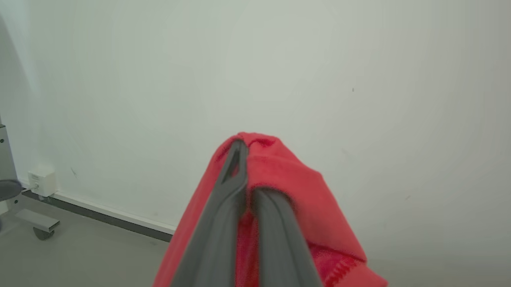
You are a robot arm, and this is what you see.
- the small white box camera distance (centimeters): 87
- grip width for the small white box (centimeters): 10
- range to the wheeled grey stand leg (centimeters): 76
